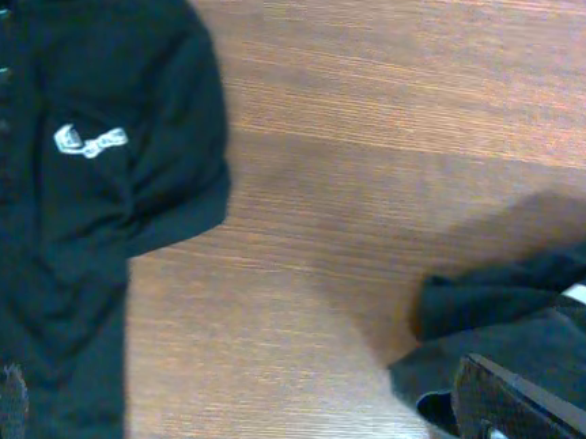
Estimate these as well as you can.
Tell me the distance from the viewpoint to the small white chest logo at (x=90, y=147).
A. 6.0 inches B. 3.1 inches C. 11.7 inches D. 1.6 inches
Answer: C
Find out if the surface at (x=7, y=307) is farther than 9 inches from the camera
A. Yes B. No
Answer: A
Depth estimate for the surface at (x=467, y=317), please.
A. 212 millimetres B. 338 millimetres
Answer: B
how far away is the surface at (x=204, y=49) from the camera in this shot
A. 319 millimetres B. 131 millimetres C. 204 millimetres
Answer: A
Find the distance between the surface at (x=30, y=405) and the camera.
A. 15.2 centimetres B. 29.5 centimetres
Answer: B
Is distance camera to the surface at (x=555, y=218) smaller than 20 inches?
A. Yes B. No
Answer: A
